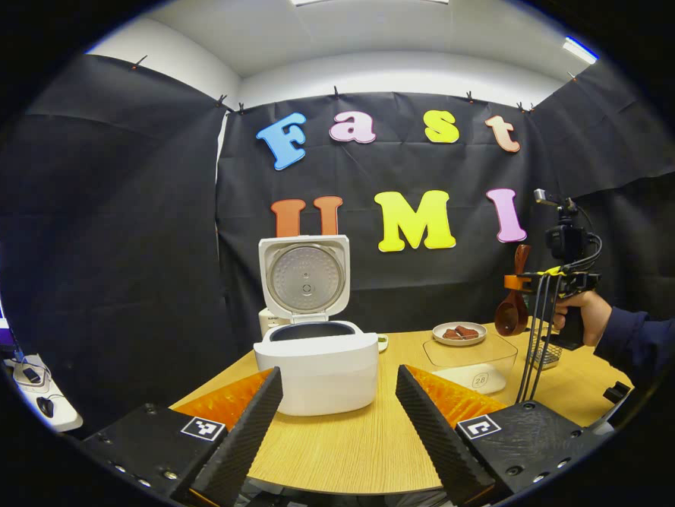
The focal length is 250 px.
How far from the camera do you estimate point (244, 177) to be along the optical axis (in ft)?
3.583

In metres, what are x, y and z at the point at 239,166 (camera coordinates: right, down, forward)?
(-0.497, -0.502, 1.092)

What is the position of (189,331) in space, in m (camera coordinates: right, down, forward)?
(-0.621, 0.359, 0.826)

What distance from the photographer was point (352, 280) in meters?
1.036

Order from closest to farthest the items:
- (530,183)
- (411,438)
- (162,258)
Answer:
(411,438), (162,258), (530,183)

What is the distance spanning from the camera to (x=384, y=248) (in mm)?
1040

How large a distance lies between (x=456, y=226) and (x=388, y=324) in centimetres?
58.4

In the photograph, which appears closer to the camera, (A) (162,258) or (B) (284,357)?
(B) (284,357)

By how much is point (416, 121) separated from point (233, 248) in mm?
1170

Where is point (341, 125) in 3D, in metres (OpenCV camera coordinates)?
(0.013, -0.753, 1.092)

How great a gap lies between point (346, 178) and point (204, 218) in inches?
27.16

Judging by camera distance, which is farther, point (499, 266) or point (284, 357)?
point (499, 266)

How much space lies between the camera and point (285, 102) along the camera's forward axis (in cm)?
111.1

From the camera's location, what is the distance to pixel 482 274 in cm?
95.9

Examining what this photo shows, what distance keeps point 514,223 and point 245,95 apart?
5.868ft

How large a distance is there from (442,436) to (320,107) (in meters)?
1.442

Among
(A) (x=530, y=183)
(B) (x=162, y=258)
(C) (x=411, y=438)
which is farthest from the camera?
(A) (x=530, y=183)

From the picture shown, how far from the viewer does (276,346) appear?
383 millimetres

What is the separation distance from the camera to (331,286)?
66.2 centimetres

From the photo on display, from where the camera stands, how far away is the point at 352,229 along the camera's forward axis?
1063mm

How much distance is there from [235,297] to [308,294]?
58.5cm

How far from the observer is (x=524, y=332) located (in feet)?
2.199

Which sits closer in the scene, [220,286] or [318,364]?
[318,364]
